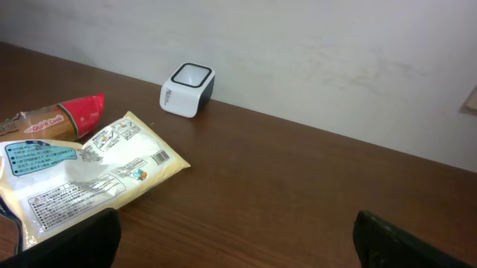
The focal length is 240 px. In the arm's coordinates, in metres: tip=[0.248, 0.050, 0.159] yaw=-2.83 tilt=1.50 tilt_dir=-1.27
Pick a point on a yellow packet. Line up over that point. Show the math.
Yellow packet: at (83, 175)
Where the gripper would land: below the picture
Gap right in the picture ≈ -0.152 m
Gap up in the picture ≈ 0.142 m
Picture right, in the arm's axes = (cos(yaw), sin(yaw)) = (cos(-2.83), sin(-2.83)) = (-0.952, -0.307)
Picture up, in the arm's axes = (-sin(yaw), cos(yaw)) = (0.307, -0.952)
Move = gap right × picture right + gap up × picture up = -0.152 × (-0.952, -0.307) + 0.142 × (0.307, -0.952) = (0.188, -0.089) m
Goal = tip + move = (0.248, 0.050) + (0.188, -0.089) = (0.436, -0.039) m
Distance to move = √(0.188² + (-0.089)²) = 0.208 m
Lined up already (within 0.02 m)? 0.208 ≥ 0.02, so no
